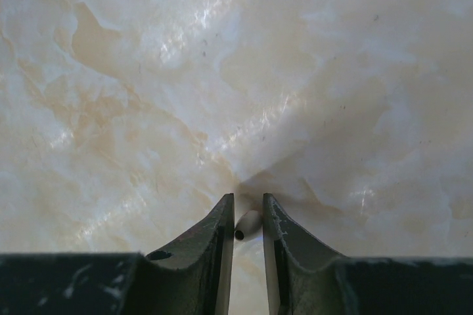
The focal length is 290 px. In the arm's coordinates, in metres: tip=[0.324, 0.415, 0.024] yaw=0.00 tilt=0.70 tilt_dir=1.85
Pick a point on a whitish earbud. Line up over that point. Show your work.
Whitish earbud: at (249, 223)
Where the gripper would land: (250, 195)
Offset right in the picture ~ 0.001 m
Offset up in the picture ~ -0.011 m
Picture right, in the arm's axes = (cos(yaw), sin(yaw)) = (cos(0.00), sin(0.00)) = (1.000, 0.000)
Picture up, in the arm's axes = (-sin(yaw), cos(yaw)) = (0.000, 1.000)
Move = offset right * picture right + offset up * picture up = 0.001 * (1.000, 0.000) + (-0.011) * (0.000, 1.000) = (0.001, -0.011) m
Goal = tip + move = (0.324, 0.415) + (0.001, -0.011) = (0.325, 0.404) m
Distance to move = sqrt(0.001**2 + (-0.011)**2) = 0.011 m
Lined up already (within 0.02 m)? 0.011 < 0.02, so yes
